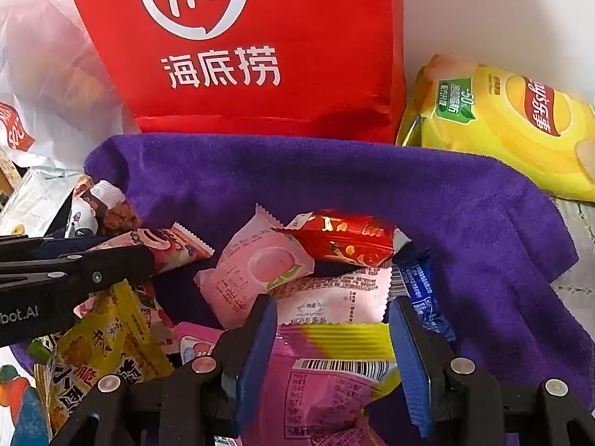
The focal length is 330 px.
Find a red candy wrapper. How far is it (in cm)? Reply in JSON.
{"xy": [327, 234], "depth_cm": 14.6}
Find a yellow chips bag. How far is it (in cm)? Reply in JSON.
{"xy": [471, 106], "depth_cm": 19.9}
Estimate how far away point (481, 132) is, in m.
0.191
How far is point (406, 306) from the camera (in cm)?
10.7
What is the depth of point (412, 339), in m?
0.090
